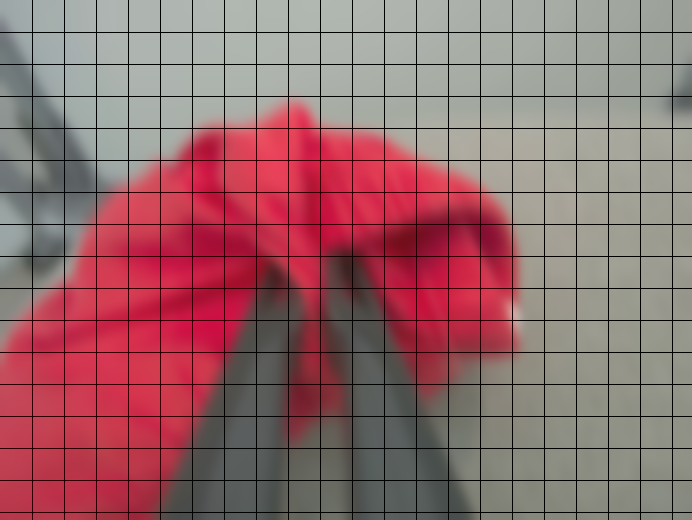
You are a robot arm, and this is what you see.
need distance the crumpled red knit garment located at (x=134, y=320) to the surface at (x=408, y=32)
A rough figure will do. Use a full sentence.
The direct distance between the crumpled red knit garment located at (x=134, y=320) and the surface at (x=408, y=32) works out to 47 cm.
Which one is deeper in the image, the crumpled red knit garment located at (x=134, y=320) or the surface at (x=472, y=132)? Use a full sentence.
Measured from the camera, the farther of the surface at (x=472, y=132) and the crumpled red knit garment located at (x=134, y=320) is the surface at (x=472, y=132).
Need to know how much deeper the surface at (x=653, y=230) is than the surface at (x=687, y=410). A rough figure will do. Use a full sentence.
Along the viewing axis, the surface at (x=653, y=230) lies beyond the surface at (x=687, y=410) by 5 cm.
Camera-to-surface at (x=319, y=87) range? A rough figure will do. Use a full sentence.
The distance from the camera to the surface at (x=319, y=87) is 53 cm.
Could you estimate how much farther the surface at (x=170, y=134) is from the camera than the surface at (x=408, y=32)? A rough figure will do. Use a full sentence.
The depth gap between the surface at (x=408, y=32) and the farther surface at (x=170, y=134) is 13 cm.
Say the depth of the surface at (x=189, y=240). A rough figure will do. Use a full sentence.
The surface at (x=189, y=240) is at a depth of 12 cm.
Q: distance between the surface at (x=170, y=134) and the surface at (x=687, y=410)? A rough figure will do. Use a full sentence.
The distance from the surface at (x=170, y=134) to the surface at (x=687, y=410) is 63 cm.
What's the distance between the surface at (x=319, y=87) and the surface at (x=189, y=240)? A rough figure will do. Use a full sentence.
The vector from the surface at (x=319, y=87) to the surface at (x=189, y=240) has a length of 47 cm.
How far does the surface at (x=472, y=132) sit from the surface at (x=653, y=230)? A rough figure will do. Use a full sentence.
The real-world distance between the surface at (x=653, y=230) and the surface at (x=472, y=132) is approximately 11 cm.
